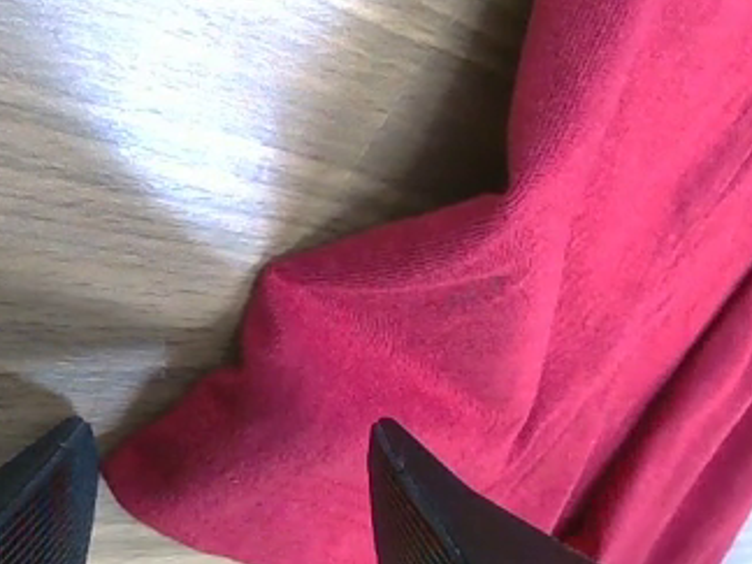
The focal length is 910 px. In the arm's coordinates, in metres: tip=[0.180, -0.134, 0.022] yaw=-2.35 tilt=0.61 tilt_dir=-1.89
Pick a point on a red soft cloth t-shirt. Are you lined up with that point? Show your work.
Red soft cloth t-shirt: pixel (750, 140)
Going straight down, the gripper lands at: (192, 401)
Error right in the picture ≈ 0.143 m
Error up in the picture ≈ 0.016 m
Picture right, in the arm's axes = (cos(yaw), sin(yaw)) = (cos(-2.35), sin(-2.35)) = (-0.703, -0.711)
Picture up, in the arm's axes = (-sin(yaw), cos(yaw)) = (0.711, -0.703)
Move = error right · picture right + error up · picture up = 0.143 · (-0.703, -0.711) + 0.016 · (0.711, -0.703) = (-0.089, -0.113) m
Goal = tip + move = (0.180, -0.134) + (-0.089, -0.113) = (0.091, -0.247) m
Length of the move = √((-0.089)² + (-0.113)²) = 0.144 m
Lined up (within 0.02 m)? 0.144 ≥ 0.02, so no
